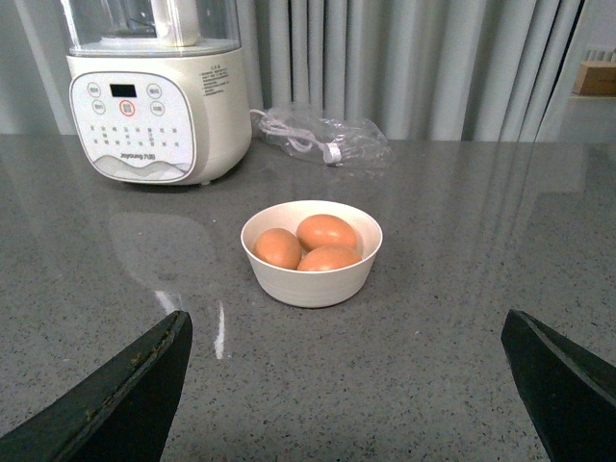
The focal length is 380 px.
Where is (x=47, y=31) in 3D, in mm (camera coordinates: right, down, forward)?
(-456, -357, 663)

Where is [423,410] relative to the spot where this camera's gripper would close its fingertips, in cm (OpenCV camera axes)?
(6.3, 8.5, 13.4)

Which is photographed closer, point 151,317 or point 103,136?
point 151,317

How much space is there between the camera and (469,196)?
0.509 metres

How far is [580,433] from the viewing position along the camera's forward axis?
0.076 meters

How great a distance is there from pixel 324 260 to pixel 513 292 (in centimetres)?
17.3

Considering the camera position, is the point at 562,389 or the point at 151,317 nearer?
the point at 562,389

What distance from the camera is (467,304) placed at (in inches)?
12.57

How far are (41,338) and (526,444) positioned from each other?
336mm

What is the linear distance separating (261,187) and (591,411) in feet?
1.603

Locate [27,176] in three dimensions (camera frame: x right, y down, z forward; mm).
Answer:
(-428, -90, 577)

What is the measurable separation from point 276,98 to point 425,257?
46.2cm

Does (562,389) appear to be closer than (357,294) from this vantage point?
Yes

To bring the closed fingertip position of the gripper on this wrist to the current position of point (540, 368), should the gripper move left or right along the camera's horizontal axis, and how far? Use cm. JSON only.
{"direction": "right", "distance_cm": 4.5}

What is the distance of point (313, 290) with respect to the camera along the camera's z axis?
0.294 meters

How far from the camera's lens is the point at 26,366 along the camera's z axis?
0.869 ft

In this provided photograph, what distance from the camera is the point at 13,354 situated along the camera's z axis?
27.4cm

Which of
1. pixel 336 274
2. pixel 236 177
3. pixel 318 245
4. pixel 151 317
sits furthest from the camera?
pixel 236 177

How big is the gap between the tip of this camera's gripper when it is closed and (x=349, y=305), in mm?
224

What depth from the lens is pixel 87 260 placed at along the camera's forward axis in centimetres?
37.9

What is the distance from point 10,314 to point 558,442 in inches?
14.84

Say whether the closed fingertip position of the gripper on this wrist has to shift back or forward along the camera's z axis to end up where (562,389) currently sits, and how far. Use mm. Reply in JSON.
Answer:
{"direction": "back", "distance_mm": 20}

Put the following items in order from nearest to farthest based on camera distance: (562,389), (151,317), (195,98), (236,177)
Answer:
(562,389)
(151,317)
(195,98)
(236,177)

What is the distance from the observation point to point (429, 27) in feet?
2.107

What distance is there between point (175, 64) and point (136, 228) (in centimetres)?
19.0

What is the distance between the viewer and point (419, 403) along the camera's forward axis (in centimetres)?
23.8

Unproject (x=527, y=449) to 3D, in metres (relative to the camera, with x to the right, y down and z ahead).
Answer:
(0.123, 0.120, 0.213)
